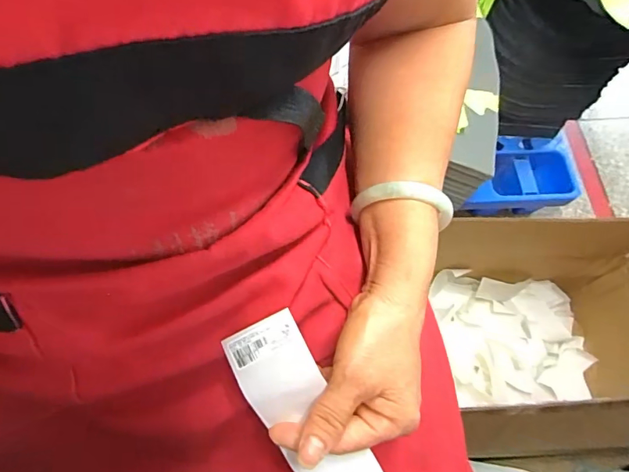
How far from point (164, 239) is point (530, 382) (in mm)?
972

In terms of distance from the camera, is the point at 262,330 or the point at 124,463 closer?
the point at 262,330

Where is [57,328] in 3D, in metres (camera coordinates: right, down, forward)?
(-0.140, 0.051, 0.223)

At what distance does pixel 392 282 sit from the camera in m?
0.29

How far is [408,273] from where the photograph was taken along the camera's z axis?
295mm

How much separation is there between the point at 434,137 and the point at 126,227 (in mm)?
220

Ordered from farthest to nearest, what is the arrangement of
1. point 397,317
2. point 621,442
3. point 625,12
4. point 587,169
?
point 587,169
point 621,442
point 625,12
point 397,317

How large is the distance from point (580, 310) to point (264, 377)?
99.7cm

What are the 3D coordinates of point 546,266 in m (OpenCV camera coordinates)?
(0.485, 0.067, 1.029)

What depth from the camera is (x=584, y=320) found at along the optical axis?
1.06 metres

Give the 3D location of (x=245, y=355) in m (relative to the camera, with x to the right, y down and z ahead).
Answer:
(-0.046, 0.079, 0.285)

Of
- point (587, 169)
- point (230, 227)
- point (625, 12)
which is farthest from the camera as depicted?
point (587, 169)

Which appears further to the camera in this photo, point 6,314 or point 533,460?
point 533,460

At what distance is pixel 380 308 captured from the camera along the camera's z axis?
0.28 meters

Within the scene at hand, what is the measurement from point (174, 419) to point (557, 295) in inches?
39.11

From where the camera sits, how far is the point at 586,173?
131.1 centimetres

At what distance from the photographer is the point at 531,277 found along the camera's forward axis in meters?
1.07

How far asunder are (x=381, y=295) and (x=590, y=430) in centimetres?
95.1

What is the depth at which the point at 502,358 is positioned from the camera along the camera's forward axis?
101.8cm

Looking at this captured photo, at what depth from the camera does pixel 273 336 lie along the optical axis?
285 mm

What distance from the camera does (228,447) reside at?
0.34m

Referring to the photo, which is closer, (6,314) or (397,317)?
(6,314)

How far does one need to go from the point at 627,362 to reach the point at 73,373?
1.07 metres
